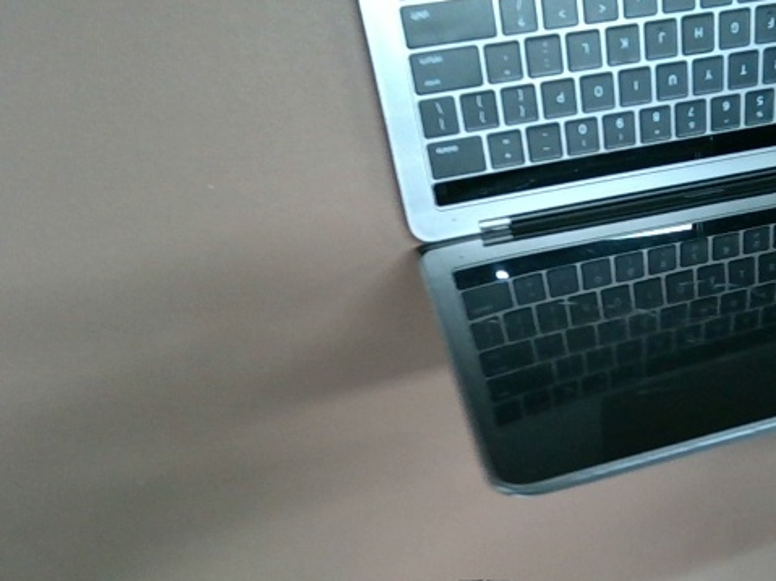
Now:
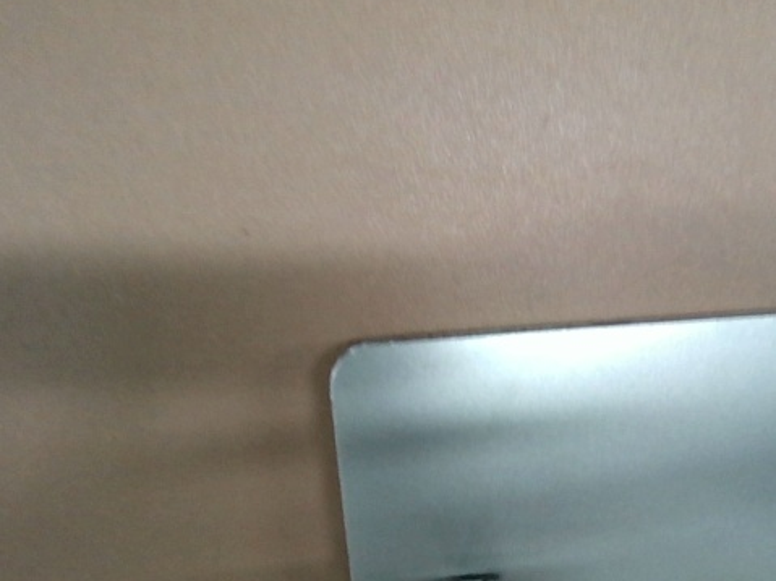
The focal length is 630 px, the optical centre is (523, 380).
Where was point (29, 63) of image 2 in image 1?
out of view
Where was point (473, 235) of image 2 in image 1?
out of view
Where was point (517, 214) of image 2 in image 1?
out of view
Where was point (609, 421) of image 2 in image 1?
out of view
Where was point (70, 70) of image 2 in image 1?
out of view
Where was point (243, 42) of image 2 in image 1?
out of view
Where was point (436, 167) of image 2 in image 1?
out of view
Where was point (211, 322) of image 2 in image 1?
out of view
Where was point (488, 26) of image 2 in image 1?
out of view
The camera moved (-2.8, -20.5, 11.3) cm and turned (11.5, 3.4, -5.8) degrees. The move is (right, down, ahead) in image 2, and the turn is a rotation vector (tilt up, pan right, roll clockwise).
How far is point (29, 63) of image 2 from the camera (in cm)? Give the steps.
Match in image 1: out of view, so can't triangulate
Estimated depth: about 11.9 cm
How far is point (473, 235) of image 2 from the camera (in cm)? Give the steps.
Match in image 1: out of view, so can't triangulate
Estimated depth: about 14.8 cm
